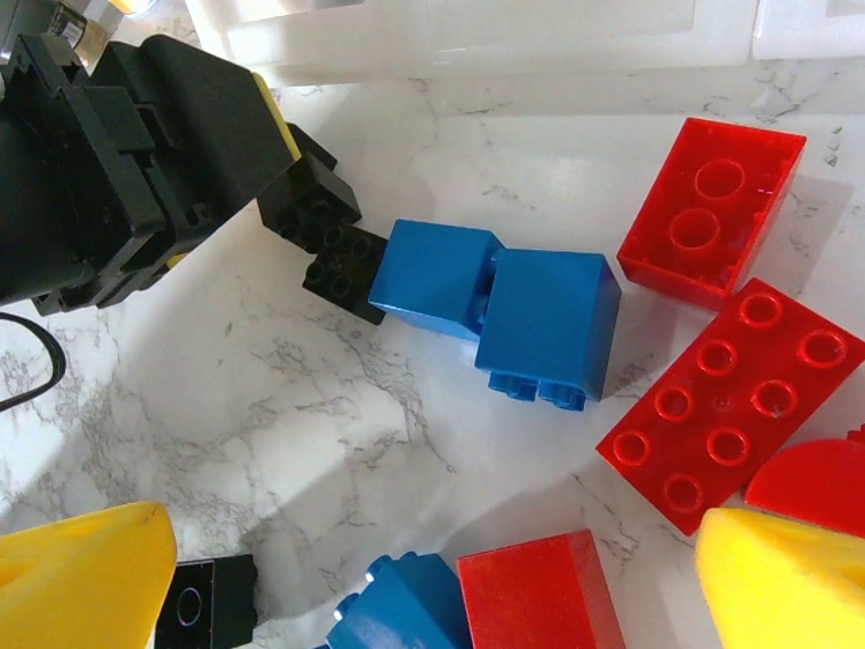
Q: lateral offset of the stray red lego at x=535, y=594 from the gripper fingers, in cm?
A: right: 2.5 centimetres
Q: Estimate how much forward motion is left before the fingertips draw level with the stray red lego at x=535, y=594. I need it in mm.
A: approx. 24 millimetres
